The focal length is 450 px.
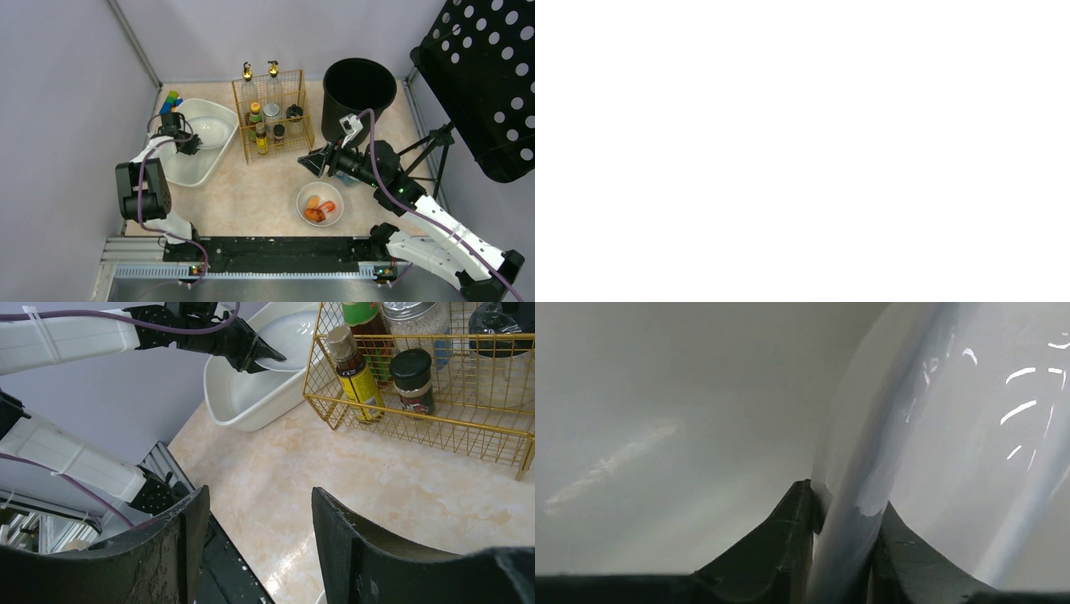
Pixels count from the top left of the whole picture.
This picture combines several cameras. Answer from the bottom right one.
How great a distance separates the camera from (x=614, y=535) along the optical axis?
0.174 m

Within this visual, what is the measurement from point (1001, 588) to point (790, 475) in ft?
0.411

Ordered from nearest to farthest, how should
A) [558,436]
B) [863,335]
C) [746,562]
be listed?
[746,562] < [558,436] < [863,335]

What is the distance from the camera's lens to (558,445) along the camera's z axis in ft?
0.487

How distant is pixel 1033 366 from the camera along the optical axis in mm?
184

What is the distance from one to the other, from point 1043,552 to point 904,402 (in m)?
0.174

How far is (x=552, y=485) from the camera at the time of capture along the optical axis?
15.5cm

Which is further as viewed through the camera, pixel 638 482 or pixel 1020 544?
pixel 1020 544

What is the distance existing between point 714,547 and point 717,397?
6.9 centimetres

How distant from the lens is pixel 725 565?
8.6 cm

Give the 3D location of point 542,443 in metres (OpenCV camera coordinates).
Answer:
(-0.081, -0.003, 0.146)

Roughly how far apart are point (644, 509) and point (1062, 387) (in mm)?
185

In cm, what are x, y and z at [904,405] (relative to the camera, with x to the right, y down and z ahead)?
(2.2, -1.0, 9.5)

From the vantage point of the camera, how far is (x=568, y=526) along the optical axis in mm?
165

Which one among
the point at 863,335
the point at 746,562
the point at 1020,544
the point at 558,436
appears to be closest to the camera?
the point at 746,562

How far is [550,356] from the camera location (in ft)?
0.440

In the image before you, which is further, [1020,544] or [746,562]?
[1020,544]

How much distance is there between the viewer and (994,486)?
0.205 meters

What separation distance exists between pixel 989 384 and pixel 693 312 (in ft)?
0.388

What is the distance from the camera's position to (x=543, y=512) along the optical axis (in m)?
0.158

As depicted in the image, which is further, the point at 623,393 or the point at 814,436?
the point at 814,436

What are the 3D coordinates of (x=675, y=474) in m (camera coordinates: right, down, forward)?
(-0.046, 0.008, 0.170)
